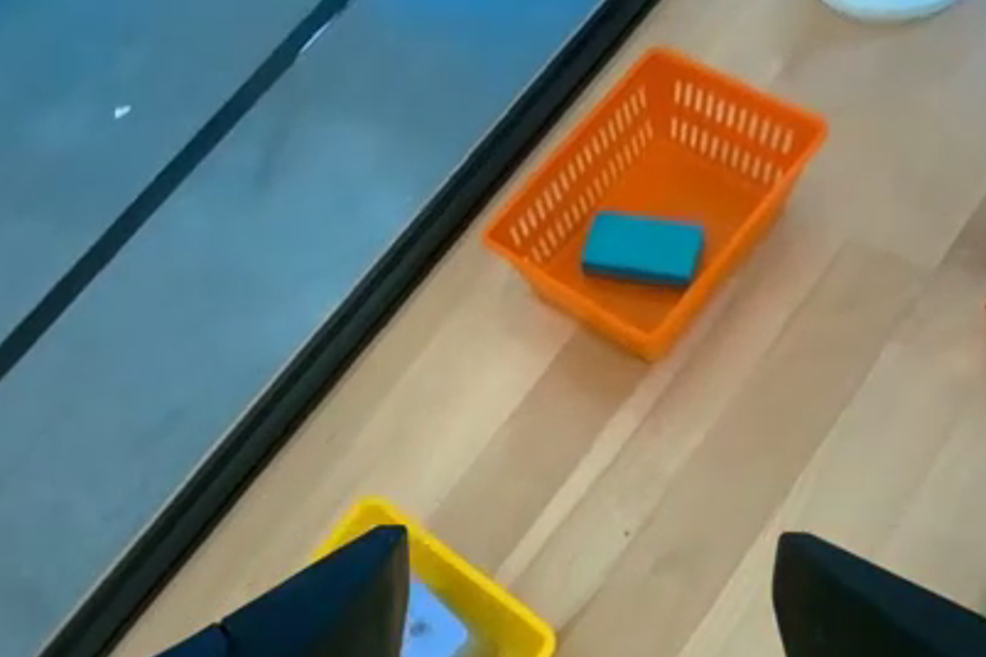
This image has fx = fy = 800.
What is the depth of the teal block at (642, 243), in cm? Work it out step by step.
Real span ≈ 3.8 cm
Edge pixels: (637, 283), (647, 217)
Apparent span = √((647 - 637)² + (283 - 217)²) = 67 px
Depth = focal length · real span / apparent span = 800 · 3.8 / 67 = 45.4 cm
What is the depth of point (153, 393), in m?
1.56
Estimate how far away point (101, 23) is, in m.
2.06
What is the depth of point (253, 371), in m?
1.53
